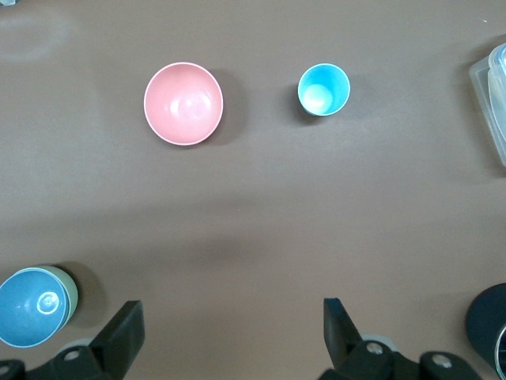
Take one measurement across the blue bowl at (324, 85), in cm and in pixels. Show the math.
Physical size ≈ 9.0 cm
Edge pixels: (324, 63), (324, 115)
Apparent size = 115 - 63 = 52 px
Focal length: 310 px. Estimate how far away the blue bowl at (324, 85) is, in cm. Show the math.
Distance from the camera = focal length · physical size / apparent size = 310 · 9.0 / 52 = 53.7 cm
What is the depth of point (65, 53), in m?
0.567
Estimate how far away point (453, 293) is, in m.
0.553
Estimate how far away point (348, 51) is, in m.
0.523
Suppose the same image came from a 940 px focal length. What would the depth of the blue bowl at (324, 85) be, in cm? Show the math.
Distance from the camera = focal length · physical size / apparent size = 940 · 9.0 / 52 = 162.7 cm
